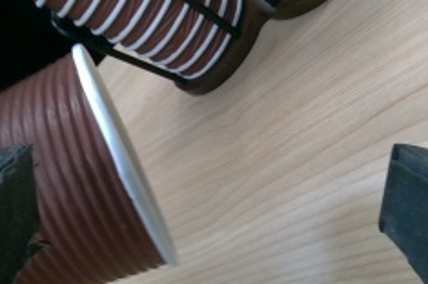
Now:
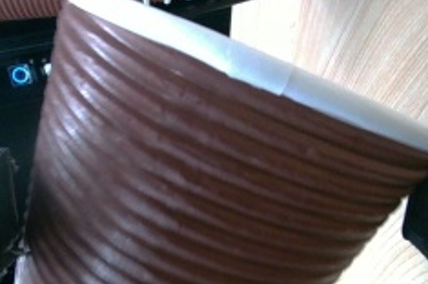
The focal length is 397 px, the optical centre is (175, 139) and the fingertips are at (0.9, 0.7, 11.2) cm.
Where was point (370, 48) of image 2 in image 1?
[187, 150]
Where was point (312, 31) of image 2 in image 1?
[158, 112]
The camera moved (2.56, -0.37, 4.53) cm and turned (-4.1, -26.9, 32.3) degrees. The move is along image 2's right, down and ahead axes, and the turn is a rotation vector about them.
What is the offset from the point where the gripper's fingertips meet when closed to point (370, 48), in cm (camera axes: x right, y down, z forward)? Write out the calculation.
Same point in image 1: (187, 150)
Lens distortion: small
Without the rotation = (187, 150) rotated by (4.1, 26.9, -32.3) degrees = (377, 56)
Disparity in y = 56 - 48 = 8 px, too small to triangulate
Estimated depth ≈ 23.7 cm
Right of the camera = (x - centre x) · depth / focal length = (370 - 175) · 23.7 / 397 = 11.6 cm
Down from the camera = (y - centre y) · depth / focal length = (48 - 139) · 23.7 / 397 = -5.4 cm
Offset = (right, down, depth) - fingertips = (11.6, -5.4, 23.7) - (0.9, 0.7, 11.2) = (10.7, -6.1, 12.5) cm
Between the fingers? no
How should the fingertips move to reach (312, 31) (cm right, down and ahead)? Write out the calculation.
Same point in image 1: (158, 112)
Lens distortion: small, but the point shifts too little to triangulate reliably
Estimated depth ≈ 31.8 cm
Right of the camera = (x - centre x) · depth / focal length = (312 - 175) · 31.8 / 397 = 11.0 cm
Down from the camera = (y - centre y) · depth / focal length = (31 - 139) · 31.8 / 397 = -8.7 cm
Offset = (right, down, depth) - fingertips = (11.0, -8.7, 31.8) - (0.9, 0.7, 11.2) = (10.1, -9.4, 20.6) cm
Between the fingers? no
